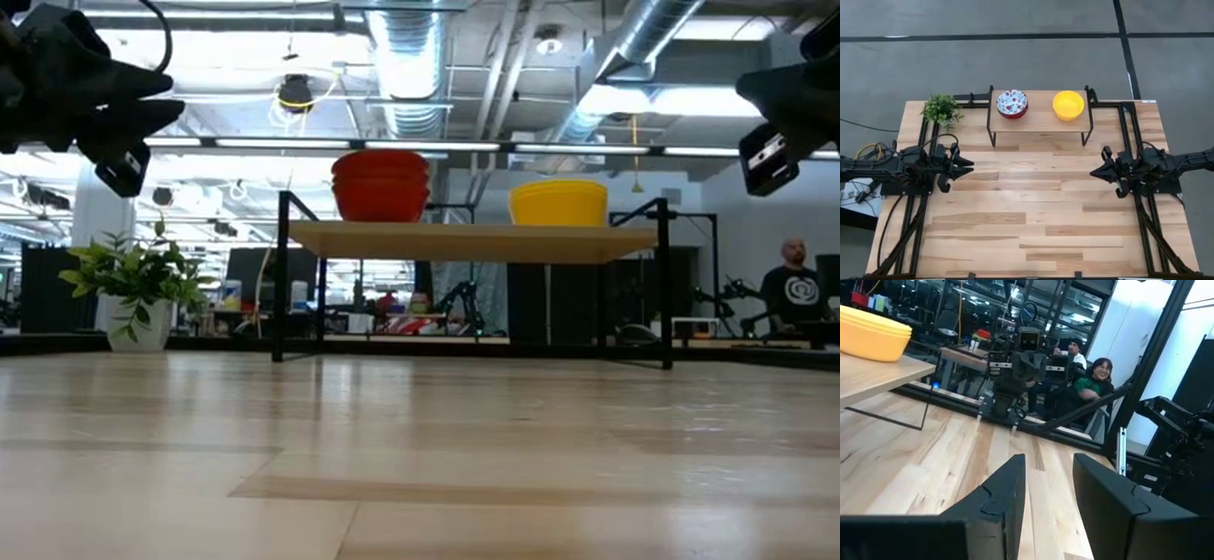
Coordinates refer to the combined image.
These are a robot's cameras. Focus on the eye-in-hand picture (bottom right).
In the image from the wrist camera, what shift lines the gripper up on the yellow bowl at 866,333?
=> 24.3 centimeters to the left and 5.4 centimeters up to line up with the yellow bowl at 866,333.
would 64 centimeters of forward travel leave the gripper short of the yellow bowl at 866,333
Yes or no?
=> no
